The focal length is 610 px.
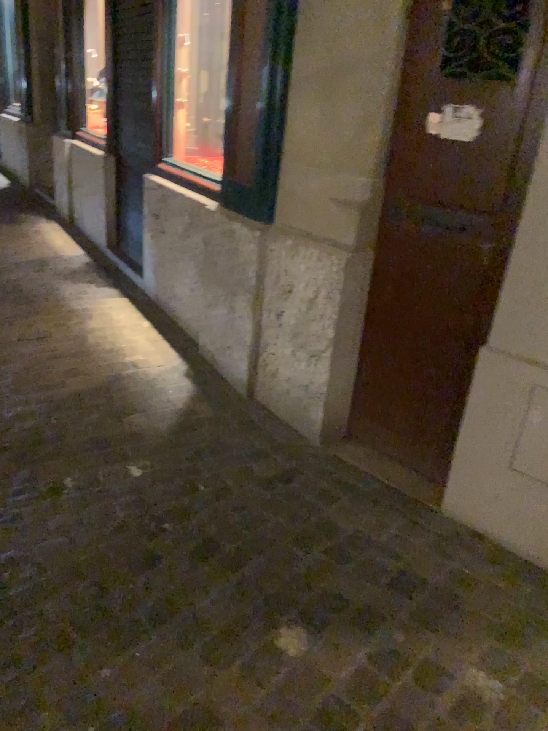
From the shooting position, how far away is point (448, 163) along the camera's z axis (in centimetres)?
196

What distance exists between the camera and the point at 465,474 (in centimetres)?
200

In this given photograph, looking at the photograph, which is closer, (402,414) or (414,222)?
(414,222)

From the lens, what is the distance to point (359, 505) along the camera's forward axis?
212 centimetres

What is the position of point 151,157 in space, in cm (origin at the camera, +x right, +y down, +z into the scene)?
(-75, -124, 376)

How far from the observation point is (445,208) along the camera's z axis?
200 cm

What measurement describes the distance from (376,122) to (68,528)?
65.4 inches

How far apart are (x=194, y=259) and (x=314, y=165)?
1.05 meters

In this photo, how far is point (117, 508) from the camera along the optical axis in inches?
78.7

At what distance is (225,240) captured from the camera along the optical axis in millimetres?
2771

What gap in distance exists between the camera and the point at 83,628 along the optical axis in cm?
156

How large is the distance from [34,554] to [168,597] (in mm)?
435

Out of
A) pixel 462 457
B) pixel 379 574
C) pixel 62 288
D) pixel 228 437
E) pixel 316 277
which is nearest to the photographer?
pixel 379 574

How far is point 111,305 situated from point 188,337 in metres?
0.74

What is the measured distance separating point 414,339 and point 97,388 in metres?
1.43

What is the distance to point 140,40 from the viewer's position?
377 cm

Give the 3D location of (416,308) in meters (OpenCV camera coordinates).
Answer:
(0.52, -0.18, 2.18)

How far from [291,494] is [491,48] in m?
1.55

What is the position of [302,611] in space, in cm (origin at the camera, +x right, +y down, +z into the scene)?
(8, 70, 167)

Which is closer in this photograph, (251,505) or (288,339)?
(251,505)

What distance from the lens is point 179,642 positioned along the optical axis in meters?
1.55

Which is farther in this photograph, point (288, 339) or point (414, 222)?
point (288, 339)

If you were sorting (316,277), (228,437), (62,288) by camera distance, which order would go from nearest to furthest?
1. (316,277)
2. (228,437)
3. (62,288)
